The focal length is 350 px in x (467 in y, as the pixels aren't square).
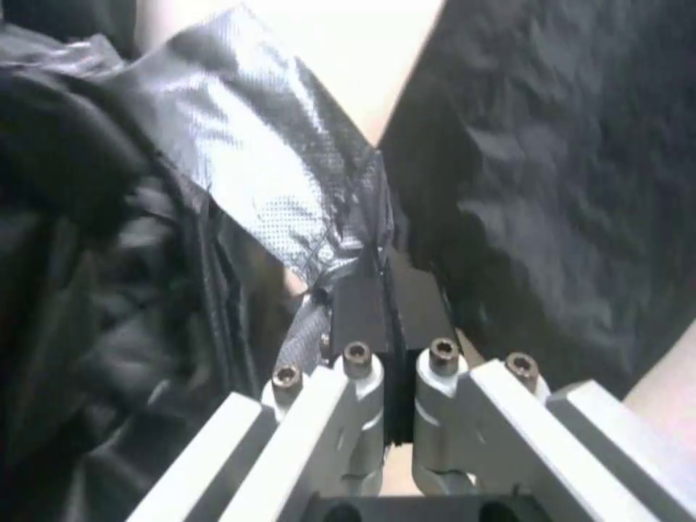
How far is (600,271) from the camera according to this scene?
11.90 inches

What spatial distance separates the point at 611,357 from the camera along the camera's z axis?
304mm

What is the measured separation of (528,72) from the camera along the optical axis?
1.009ft

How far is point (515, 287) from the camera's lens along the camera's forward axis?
32.6 cm

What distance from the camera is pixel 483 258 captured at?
33.7cm

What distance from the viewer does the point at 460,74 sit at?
33.8 cm

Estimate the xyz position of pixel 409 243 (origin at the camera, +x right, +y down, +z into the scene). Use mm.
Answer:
(66, -15, 391)

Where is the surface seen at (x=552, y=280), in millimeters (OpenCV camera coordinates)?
(182, 13, 314)

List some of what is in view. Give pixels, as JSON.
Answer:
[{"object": "film", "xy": [291, 204]}]

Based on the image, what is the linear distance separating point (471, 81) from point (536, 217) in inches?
4.43

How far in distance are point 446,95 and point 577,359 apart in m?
0.221

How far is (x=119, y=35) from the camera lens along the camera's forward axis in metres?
0.654

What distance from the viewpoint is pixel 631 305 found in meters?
0.295

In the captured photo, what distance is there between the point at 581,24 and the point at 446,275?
0.198 metres

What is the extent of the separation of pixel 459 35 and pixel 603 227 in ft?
0.609
